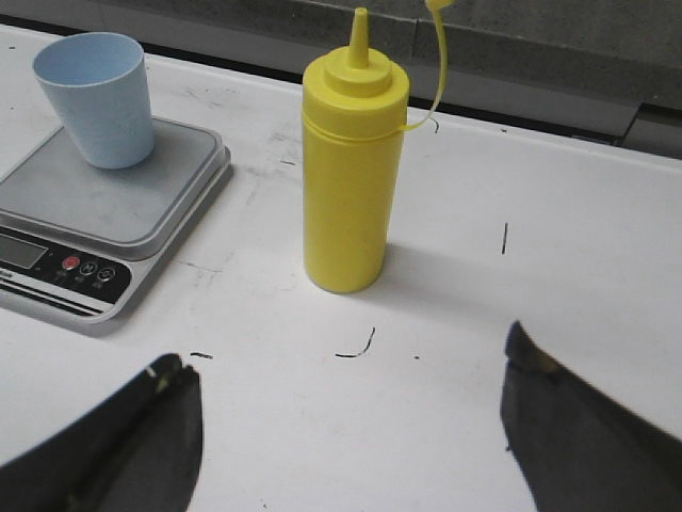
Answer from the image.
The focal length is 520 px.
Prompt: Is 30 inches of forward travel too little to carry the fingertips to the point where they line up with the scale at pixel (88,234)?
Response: No.

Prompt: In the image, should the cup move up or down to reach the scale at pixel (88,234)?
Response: Down.

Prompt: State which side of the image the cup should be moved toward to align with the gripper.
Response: Right.

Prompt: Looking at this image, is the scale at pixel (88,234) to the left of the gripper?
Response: Yes.

